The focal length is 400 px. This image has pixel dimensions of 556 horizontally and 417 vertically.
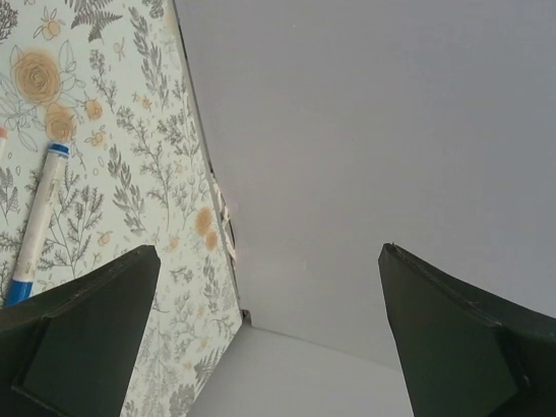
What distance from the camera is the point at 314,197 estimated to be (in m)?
0.552

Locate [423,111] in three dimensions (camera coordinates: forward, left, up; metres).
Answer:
(0.426, -0.155, 0.104)

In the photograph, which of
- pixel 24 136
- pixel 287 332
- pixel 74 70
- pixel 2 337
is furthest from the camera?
pixel 287 332

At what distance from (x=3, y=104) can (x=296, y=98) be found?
0.983ft

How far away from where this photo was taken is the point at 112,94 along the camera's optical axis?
376 millimetres

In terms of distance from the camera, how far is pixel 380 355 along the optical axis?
669 mm

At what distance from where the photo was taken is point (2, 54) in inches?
11.02

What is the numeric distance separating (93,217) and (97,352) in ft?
1.022

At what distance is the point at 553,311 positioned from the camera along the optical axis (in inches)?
19.44

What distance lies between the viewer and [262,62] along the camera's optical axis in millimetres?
468

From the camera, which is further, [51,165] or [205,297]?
[205,297]

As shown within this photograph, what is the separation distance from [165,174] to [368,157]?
0.798ft

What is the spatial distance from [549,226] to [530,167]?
77mm

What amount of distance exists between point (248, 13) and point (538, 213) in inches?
15.24

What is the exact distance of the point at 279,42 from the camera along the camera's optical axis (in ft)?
1.463

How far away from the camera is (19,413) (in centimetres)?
6.9

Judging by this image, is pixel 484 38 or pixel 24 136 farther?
pixel 484 38

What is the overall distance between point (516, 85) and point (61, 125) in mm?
415

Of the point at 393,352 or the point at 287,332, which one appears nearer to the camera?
the point at 393,352

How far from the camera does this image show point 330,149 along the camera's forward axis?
0.498 metres

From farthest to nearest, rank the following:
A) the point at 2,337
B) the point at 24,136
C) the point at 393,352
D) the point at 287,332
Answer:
1. the point at 287,332
2. the point at 393,352
3. the point at 24,136
4. the point at 2,337

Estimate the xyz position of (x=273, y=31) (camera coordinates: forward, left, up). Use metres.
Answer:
(0.442, 0.005, 0.198)

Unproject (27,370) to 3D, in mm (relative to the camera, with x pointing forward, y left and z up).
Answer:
(70, 45, -29)
